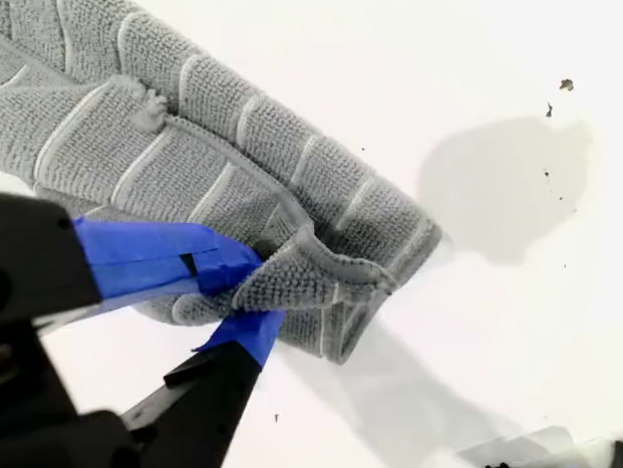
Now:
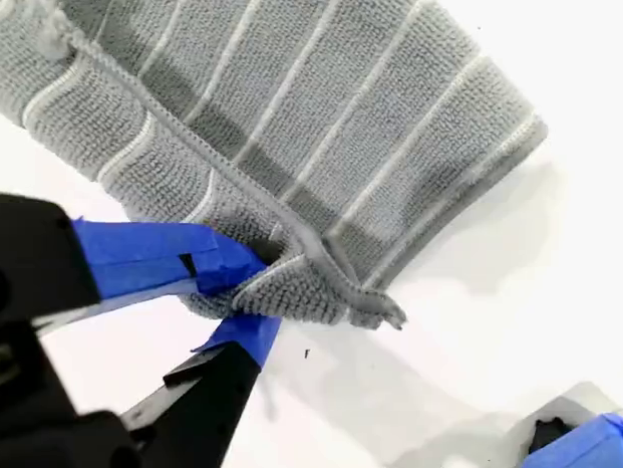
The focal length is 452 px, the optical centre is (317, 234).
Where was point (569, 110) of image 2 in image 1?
[472, 201]
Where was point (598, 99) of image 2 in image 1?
[497, 190]
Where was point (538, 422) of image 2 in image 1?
[487, 467]
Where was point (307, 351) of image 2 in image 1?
[277, 415]
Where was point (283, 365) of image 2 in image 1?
[258, 427]
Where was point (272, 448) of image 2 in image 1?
out of view
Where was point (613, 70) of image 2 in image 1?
[508, 164]
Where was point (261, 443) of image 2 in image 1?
out of view
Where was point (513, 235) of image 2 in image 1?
[440, 309]
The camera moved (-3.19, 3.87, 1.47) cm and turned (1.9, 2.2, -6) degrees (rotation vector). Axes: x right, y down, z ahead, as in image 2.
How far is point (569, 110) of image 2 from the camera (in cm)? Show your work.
In image 1: (472, 201)
Lens distortion: small
With the camera's turn undone = (472, 201) rotated by (-1.9, -2.2, 6) degrees = (454, 232)
Parallax in y = 232 − 110 = 122 px
Pixels from centre = 232 − 234 = -2 px
Depth = (focal length × move down − pixels from centre × move ahead) ÷ parallax = (452 × 3.87 − (-2) × 1.47) ÷ 122 = (1749.24 − (-2.94)) ÷ 122 = 1752.18 ÷ 122 = 14.4 cm
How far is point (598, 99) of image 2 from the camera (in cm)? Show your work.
In image 1: (497, 190)
Lens distortion: small
With the camera's turn undone = (497, 190) rotated by (-1.9, -2.2, 6) degrees = (480, 223)
Parallax in y = 223 − 99 = 124 px
Pixels from centre = 223 − 234 = -11 px
Depth = (focal length × move down − pixels from centre × move ahead) ÷ parallax = (452 × 3.87 − (-11) × 1.47) ÷ 124 = (1749.24 − (-16.17)) ÷ 124 = 1765.41 ÷ 124 = 14.2 cm
